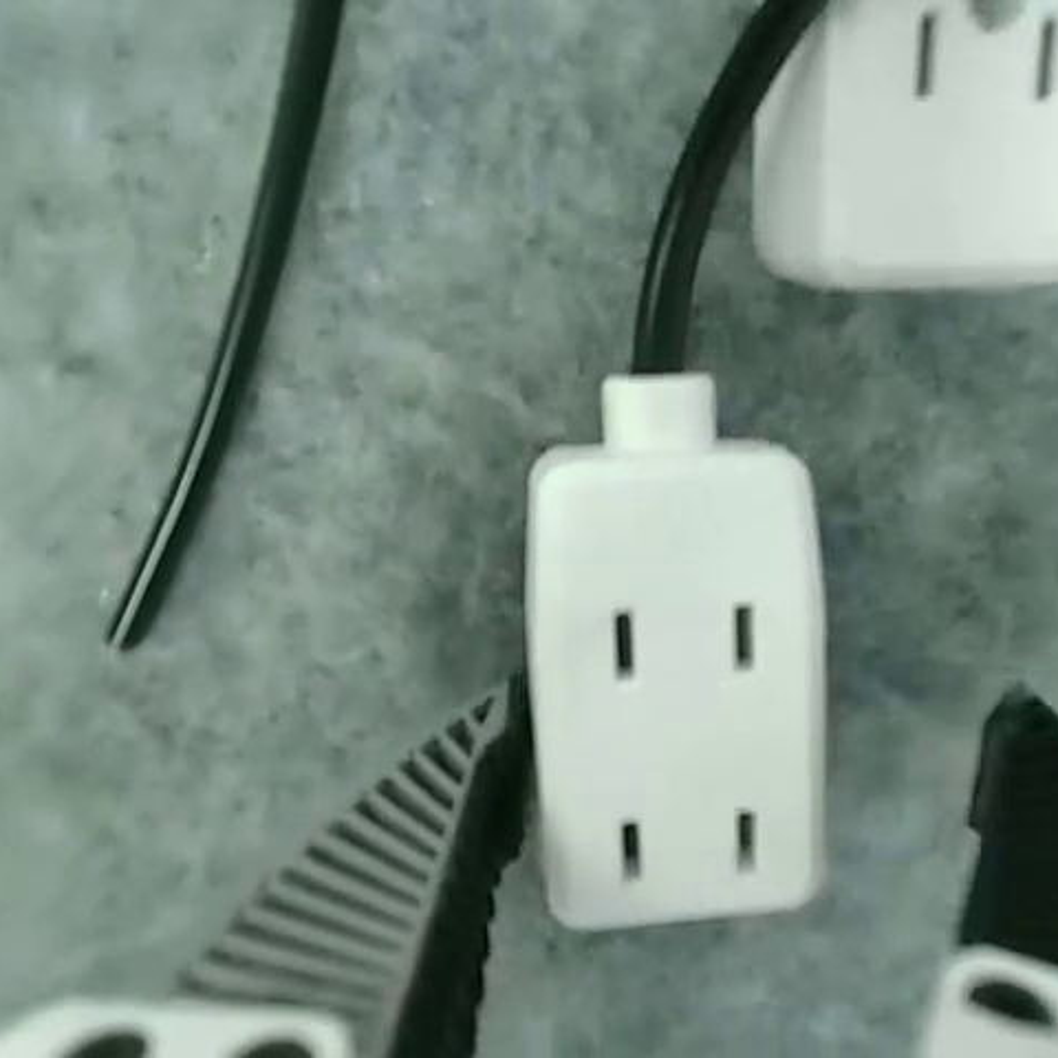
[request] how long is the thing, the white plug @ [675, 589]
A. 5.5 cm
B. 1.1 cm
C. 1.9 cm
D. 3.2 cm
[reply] A.
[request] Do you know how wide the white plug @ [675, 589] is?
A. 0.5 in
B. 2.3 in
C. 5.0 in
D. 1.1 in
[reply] D.
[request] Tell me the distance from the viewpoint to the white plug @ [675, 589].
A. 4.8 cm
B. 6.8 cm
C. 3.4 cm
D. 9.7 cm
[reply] D.
